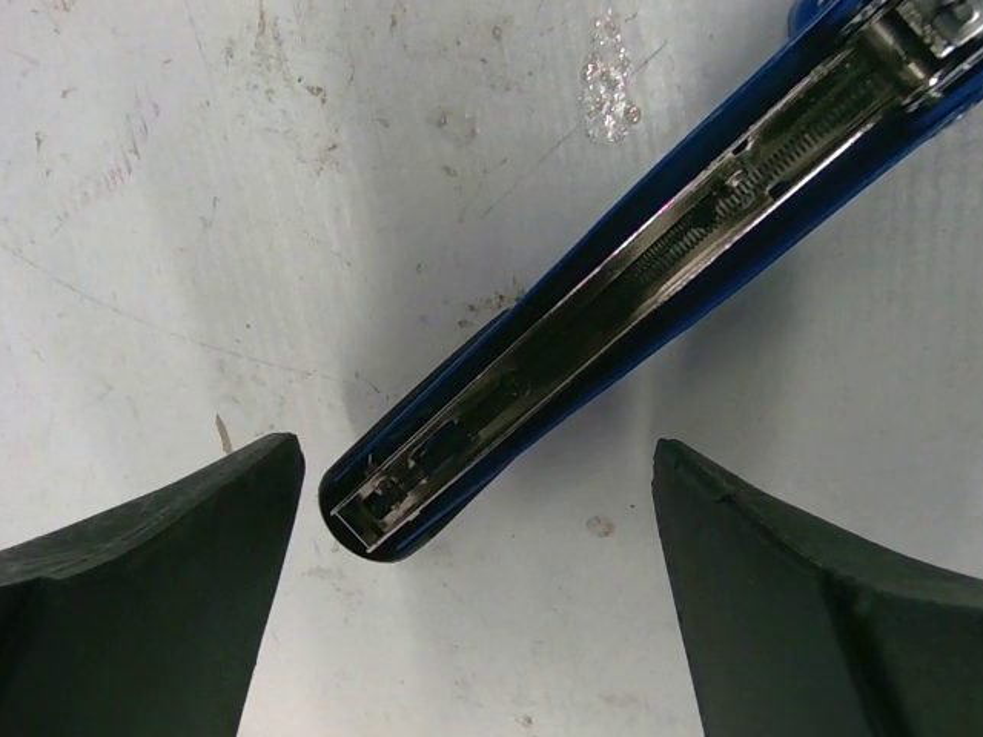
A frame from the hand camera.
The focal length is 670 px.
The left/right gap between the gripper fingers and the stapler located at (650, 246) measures 31 mm right.
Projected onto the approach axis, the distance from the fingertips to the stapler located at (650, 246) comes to 6 mm.
